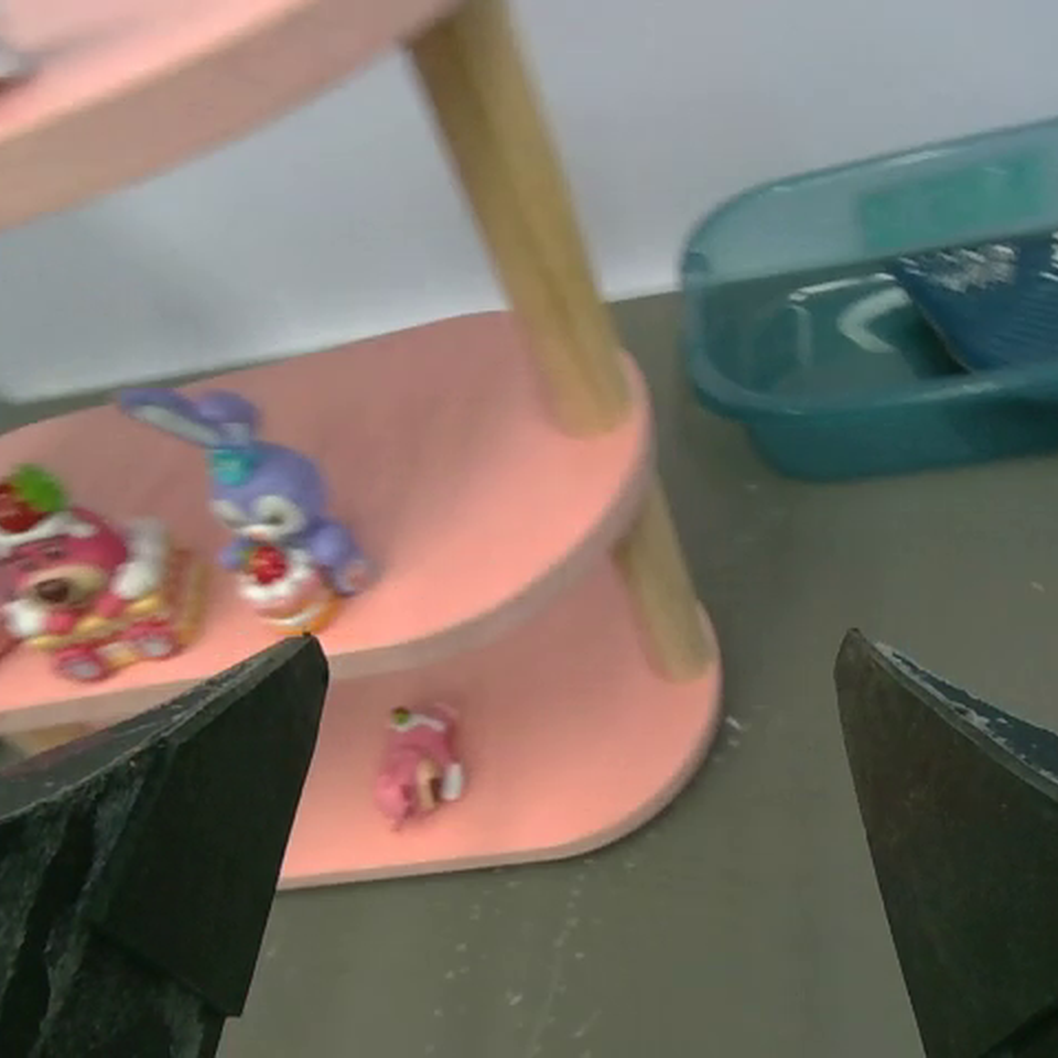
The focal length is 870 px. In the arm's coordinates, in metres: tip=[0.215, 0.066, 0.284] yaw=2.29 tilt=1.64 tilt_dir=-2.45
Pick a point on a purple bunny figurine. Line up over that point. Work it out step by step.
Purple bunny figurine: pixel (296, 560)
Where the gripper would land: (781, 1051)
Gap right in the image ~ -0.110 m
Gap up in the image ~ 0.096 m
Image right, in the arm's axes = (cos(yaw), sin(yaw)) = (cos(2.29), sin(2.29)) = (-0.659, 0.752)
Image up, in the arm's axes = (-sin(yaw), cos(yaw)) = (-0.752, -0.659)
Move = gap right * image right + gap up * image up = -0.110 * (-0.659, 0.752) + 0.096 * (-0.752, -0.659) = (0.000, -0.146) m
Goal = tip + move = (0.215, 0.066) + (0.000, -0.146) = (0.215, -0.080) m
Distance to move = sqrt(0.000**2 + (-0.146)**2) = 0.146 m
Lined up to begin with (within 0.02 m)? 0.146 >= 0.02, so no
